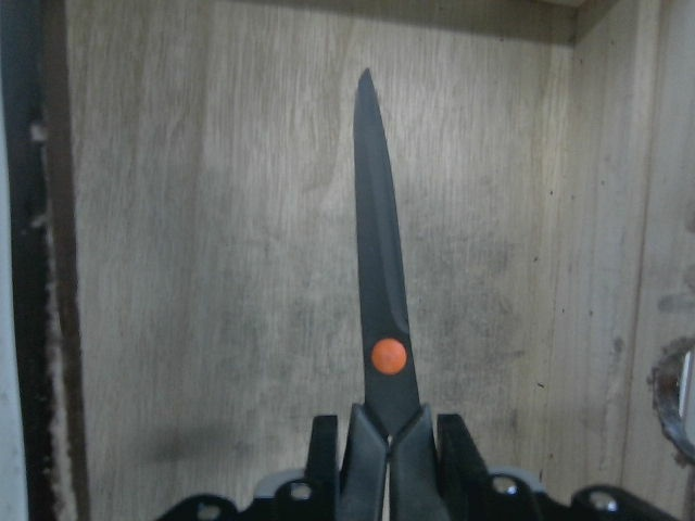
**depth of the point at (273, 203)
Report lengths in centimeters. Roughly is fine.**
20

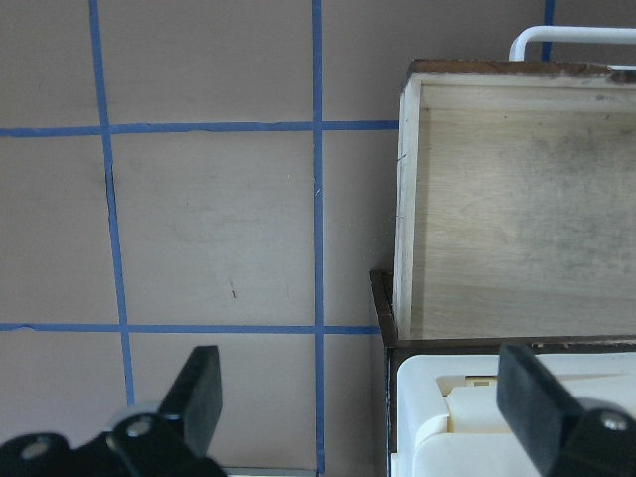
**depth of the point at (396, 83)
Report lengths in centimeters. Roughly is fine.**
50

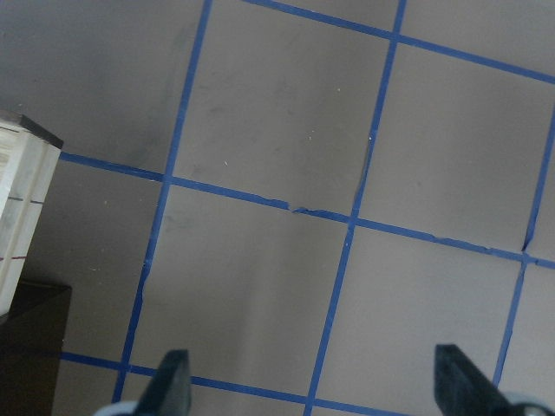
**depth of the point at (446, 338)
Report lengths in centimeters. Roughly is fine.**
53

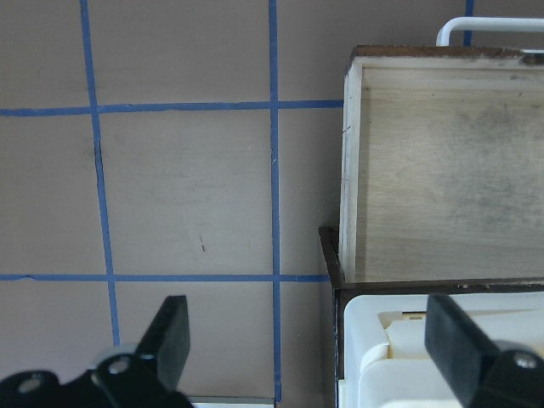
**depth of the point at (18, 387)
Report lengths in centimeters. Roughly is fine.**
9

